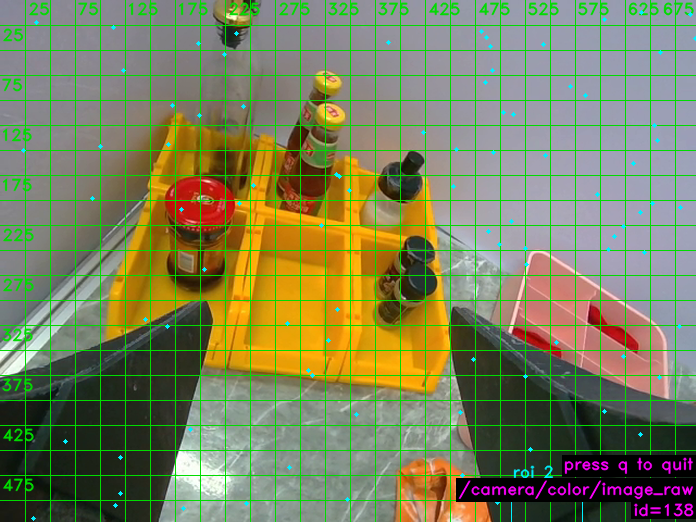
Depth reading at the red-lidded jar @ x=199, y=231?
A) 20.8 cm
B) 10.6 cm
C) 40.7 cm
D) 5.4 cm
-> C)
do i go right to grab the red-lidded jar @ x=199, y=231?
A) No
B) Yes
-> A)
